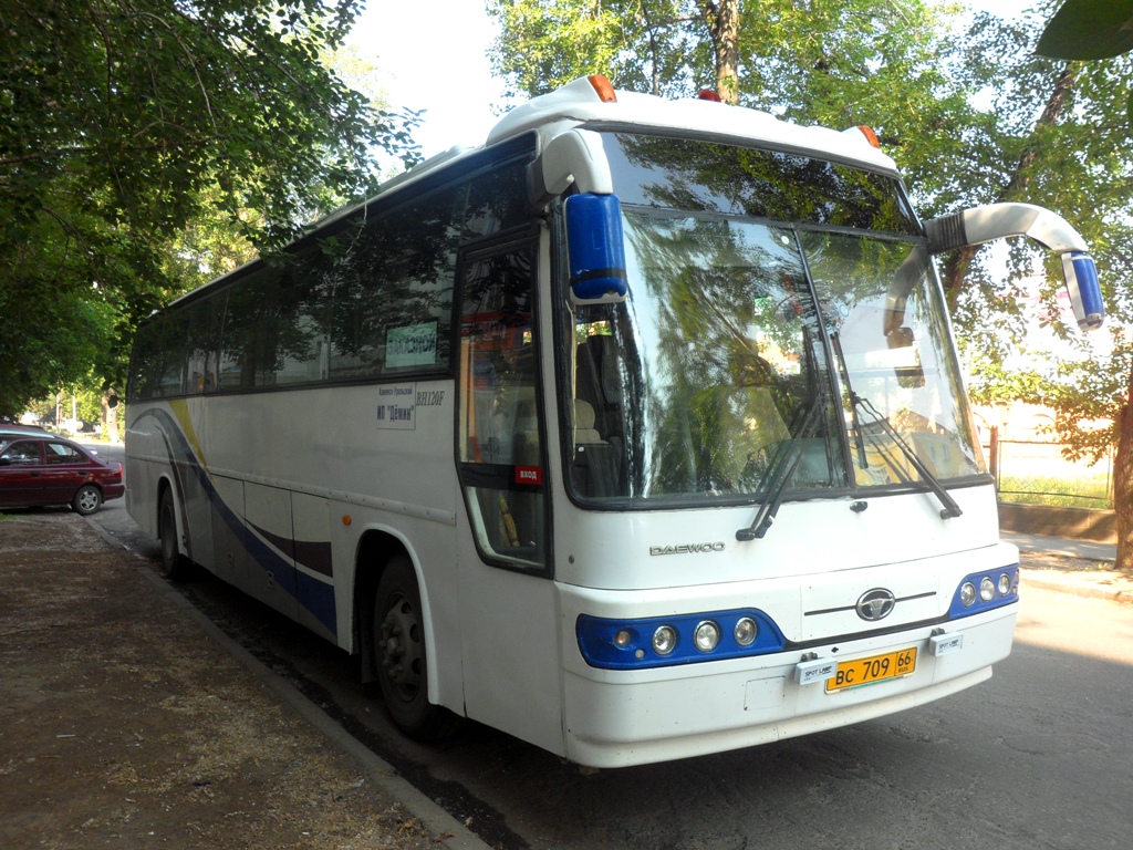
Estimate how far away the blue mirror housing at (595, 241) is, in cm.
364.0
